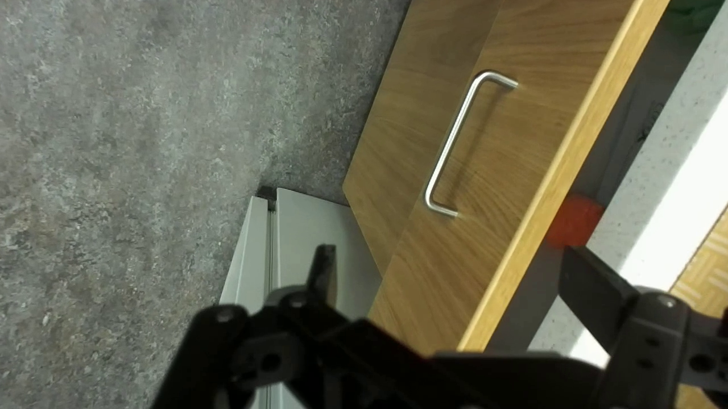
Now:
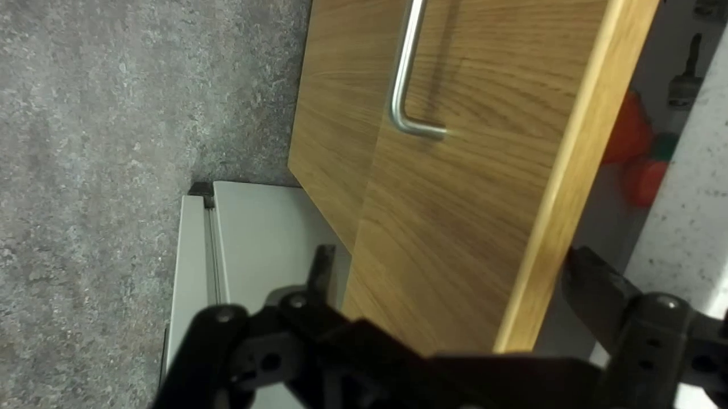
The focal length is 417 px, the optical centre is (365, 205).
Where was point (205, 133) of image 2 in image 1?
[279, 146]
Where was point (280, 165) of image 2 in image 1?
[335, 183]
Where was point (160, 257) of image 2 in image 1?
[220, 242]
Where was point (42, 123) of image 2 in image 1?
[155, 117]
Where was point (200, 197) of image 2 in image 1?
[265, 200]
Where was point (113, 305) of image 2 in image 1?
[174, 275]
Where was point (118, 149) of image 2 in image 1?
[207, 147]
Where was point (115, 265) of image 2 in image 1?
[183, 241]
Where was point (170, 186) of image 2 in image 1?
[241, 185]
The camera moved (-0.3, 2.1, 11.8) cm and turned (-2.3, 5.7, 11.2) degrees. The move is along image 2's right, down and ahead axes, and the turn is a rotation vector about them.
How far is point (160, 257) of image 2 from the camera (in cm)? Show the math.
Same point in image 1: (220, 242)
Lens distortion: small
Without the rotation = (220, 242) rotated by (2.3, -5.7, -11.2) degrees = (182, 259)
Shift in x = 182 − 160 = 22 px
Pixels from centre = 182 − 365 = -183 px
Depth = (focal length × move right − pixels from centre × move ahead) ÷ shift = (417 × (-0.3) − (-183) × 11.8) ÷ 22 = (-125.1 − (-2159.4)) ÷ 22 = 2034.3 ÷ 22 = 92.5 cm
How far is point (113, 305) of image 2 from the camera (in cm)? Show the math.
Same point in image 1: (174, 275)
Lens distortion: small
Without the rotation = (174, 275) rotated by (2.3, -5.7, -11.2) degrees = (140, 302)
Shift in x = 140 − 113 = 27 px
Pixels from centre = 140 − 365 = -225 px
Depth = (focal length × move right − pixels from centre × move ahead) ÷ shift = (417 × (-0.3) − (-225) × 11.8) ÷ 27 = (-125.1 − (-2655)) ÷ 27 = 2529.9 ÷ 27 = 93.7 cm
